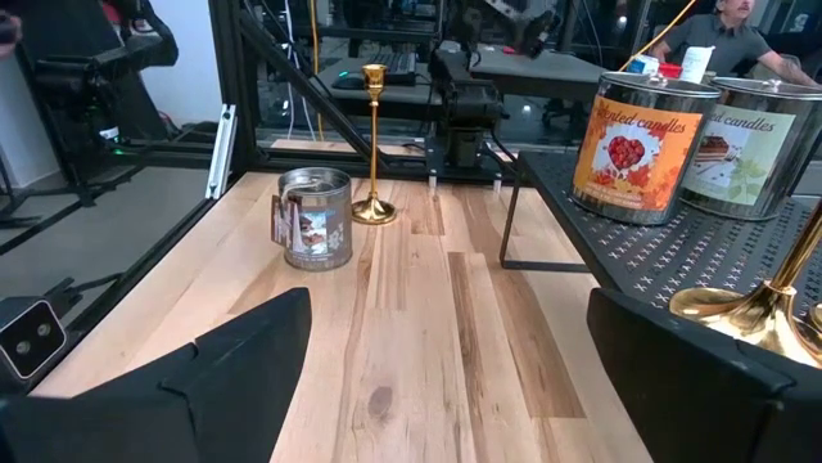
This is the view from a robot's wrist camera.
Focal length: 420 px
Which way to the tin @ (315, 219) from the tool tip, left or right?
Left.
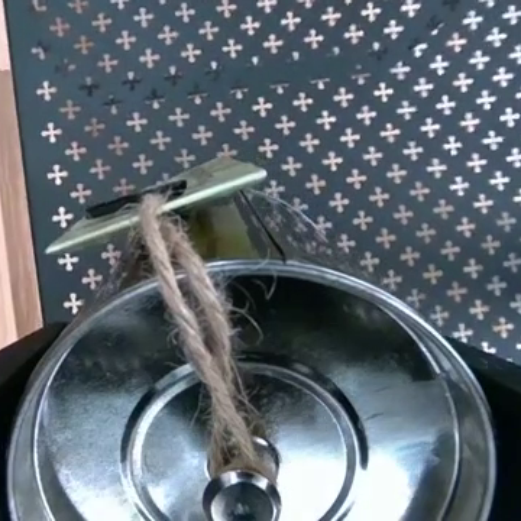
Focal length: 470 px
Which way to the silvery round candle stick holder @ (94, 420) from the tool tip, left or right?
Left.
